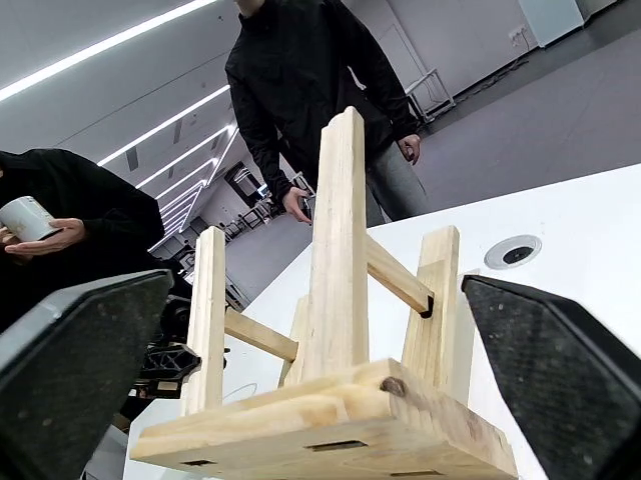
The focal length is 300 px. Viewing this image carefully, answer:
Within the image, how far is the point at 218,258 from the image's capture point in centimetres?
30.4

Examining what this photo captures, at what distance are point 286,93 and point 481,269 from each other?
854 millimetres

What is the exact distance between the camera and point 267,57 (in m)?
0.927

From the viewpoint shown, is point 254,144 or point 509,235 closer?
point 509,235

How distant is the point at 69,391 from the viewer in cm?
5.7

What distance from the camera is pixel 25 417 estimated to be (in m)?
0.048

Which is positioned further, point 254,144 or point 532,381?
point 254,144

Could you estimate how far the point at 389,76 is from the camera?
0.965 meters

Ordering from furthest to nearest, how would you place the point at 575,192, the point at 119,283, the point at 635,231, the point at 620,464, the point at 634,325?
the point at 575,192 → the point at 635,231 → the point at 634,325 → the point at 119,283 → the point at 620,464

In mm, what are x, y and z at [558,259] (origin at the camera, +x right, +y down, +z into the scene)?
(230, 1, 293)

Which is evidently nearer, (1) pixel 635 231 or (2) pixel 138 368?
(2) pixel 138 368

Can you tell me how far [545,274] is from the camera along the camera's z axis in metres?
0.289

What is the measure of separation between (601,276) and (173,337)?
0.392 meters

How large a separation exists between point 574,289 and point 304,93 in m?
0.911

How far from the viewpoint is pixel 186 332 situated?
12.73 inches

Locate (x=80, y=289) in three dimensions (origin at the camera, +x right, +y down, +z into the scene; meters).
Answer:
(-0.052, 0.007, 0.066)

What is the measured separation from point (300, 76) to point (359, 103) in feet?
0.642

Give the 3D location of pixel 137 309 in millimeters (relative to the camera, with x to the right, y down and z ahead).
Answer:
(-47, 13, 80)

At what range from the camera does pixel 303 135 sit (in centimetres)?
99.5

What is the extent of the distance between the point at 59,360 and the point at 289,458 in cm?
10.9

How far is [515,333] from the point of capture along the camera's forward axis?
0.241 ft

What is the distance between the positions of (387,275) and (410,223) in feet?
1.311

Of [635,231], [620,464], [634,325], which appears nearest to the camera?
[620,464]
